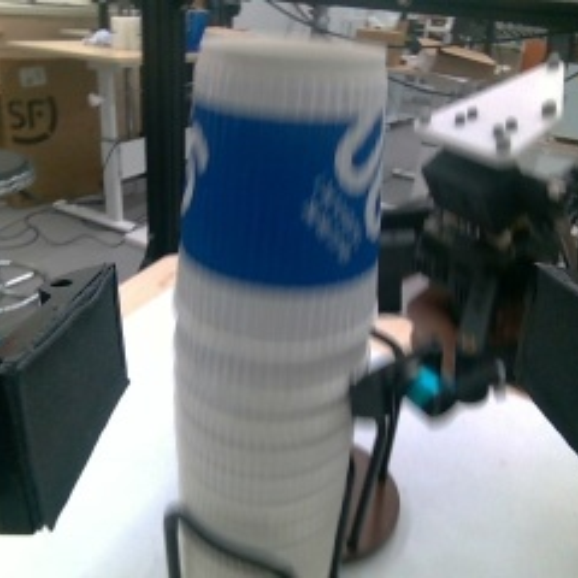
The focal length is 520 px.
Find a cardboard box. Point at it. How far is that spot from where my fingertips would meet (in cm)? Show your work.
Where the fingertips would meet: at (319, 323), depth ≈ 11.4 cm
Cardboard box: at (49, 114), depth ≈ 237.1 cm
Forward = object depth - fingertip depth = 237.1 - 11.4 = 225.7 cm
Right of the fingertips ≈ -103.8 cm
Down from the fingertips ≈ -80.2 cm
Distance = √(forward² + right² + down²) = √(225.7² + (-103.8)² + (-80.2)²) = 261.0 cm
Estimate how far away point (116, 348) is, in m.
0.09
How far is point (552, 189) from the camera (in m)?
0.20
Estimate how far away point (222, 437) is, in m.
0.20
